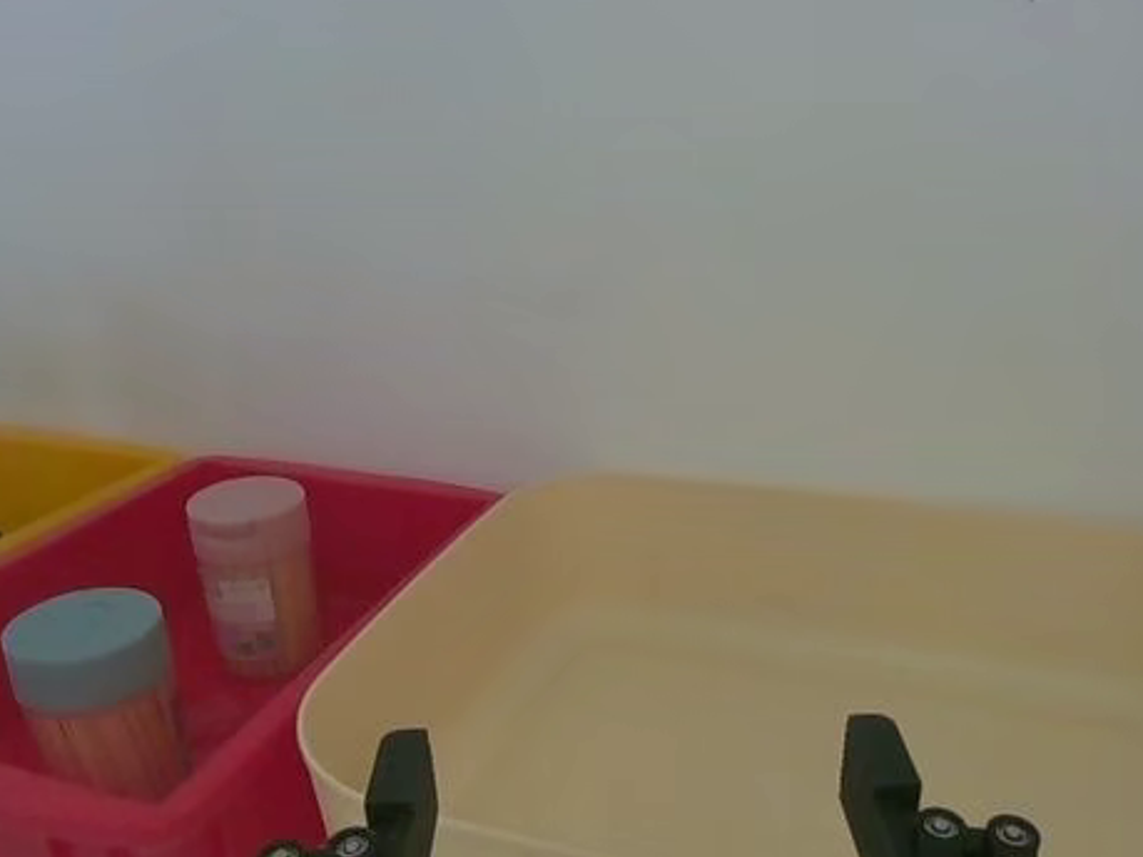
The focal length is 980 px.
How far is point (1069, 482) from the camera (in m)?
0.405
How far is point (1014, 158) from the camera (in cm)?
35.9
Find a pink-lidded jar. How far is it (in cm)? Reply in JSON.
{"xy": [250, 526], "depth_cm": 40.9}
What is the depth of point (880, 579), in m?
0.448
